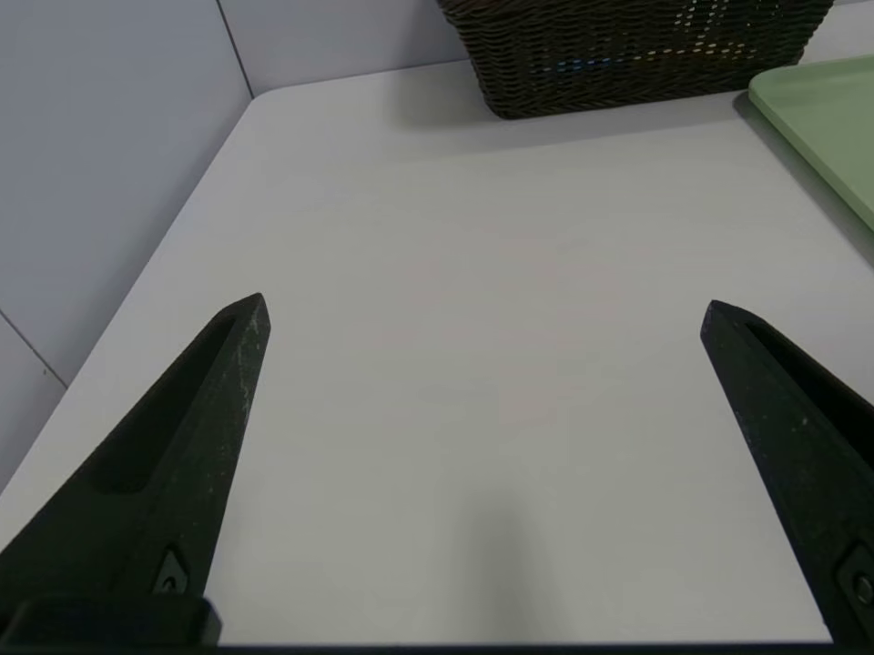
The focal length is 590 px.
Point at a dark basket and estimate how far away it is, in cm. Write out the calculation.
Location: (572, 55)
Edge pixels: (471, 59), (798, 59)
Span in the image = 798 - 471 = 327 px
Real span ~ 24.2 cm
Distance from the camera = focal length * real span / span in the image = 590 * 24.2 / 327 = 43.7 cm
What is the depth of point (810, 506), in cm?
8.7
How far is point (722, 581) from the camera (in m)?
0.189
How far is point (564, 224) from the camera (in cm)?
35.0
